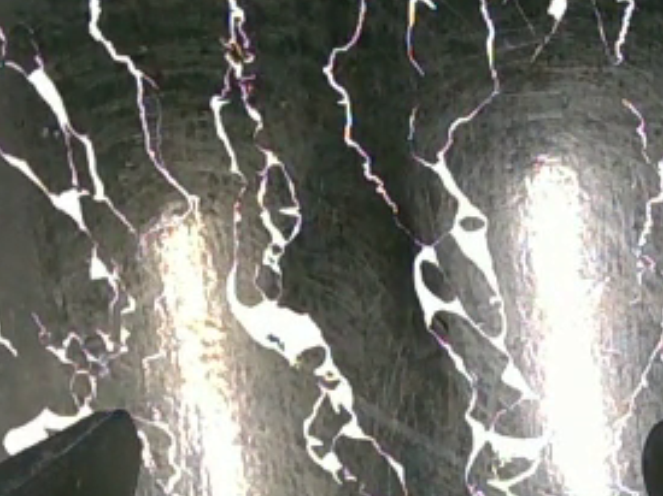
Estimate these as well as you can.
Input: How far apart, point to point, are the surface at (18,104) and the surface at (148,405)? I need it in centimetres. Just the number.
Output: 9.4
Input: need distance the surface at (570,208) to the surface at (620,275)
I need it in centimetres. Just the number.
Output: 2.5
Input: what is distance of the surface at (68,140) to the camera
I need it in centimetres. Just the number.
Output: 27.7
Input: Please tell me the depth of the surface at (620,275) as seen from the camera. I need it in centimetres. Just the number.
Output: 27.3
